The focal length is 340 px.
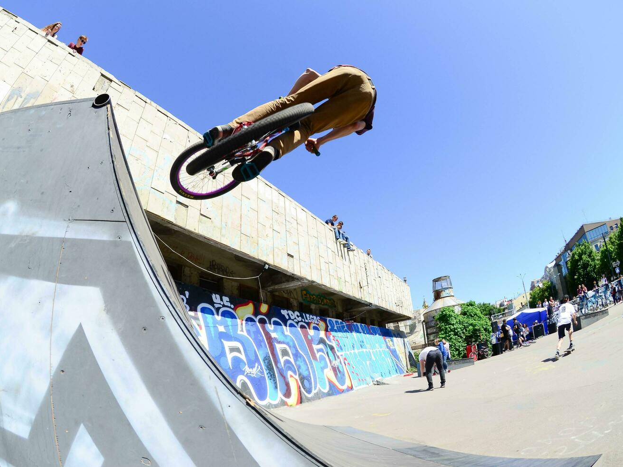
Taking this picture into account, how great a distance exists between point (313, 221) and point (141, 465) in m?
14.5

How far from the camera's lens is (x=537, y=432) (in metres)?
3.17

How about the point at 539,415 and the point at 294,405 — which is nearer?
the point at 539,415

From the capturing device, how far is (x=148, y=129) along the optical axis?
29.8ft

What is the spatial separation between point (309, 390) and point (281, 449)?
39.2ft

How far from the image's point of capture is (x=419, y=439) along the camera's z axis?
3888mm

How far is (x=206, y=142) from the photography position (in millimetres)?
3310

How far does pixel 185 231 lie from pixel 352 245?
11.3m

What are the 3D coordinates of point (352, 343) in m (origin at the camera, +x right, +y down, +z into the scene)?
(2.18, 5.95, 18.48)

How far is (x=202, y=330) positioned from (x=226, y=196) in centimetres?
413

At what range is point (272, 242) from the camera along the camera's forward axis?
488 inches

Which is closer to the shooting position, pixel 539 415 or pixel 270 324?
pixel 539 415

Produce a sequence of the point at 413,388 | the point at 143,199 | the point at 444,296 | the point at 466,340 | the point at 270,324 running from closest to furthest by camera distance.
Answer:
1. the point at 143,199
2. the point at 413,388
3. the point at 270,324
4. the point at 466,340
5. the point at 444,296

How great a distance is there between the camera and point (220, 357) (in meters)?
9.50

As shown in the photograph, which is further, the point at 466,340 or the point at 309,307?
the point at 466,340

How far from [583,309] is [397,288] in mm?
11311

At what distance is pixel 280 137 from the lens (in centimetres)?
353

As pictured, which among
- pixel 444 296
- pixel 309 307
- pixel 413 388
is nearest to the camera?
pixel 413 388

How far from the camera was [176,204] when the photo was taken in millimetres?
8983

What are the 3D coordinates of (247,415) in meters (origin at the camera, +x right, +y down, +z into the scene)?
(-0.32, 0.90, 1.68)

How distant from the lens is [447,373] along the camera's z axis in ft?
46.0

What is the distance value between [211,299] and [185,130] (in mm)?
5317

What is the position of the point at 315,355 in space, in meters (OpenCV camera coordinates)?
(0.15, 5.12, 14.26)
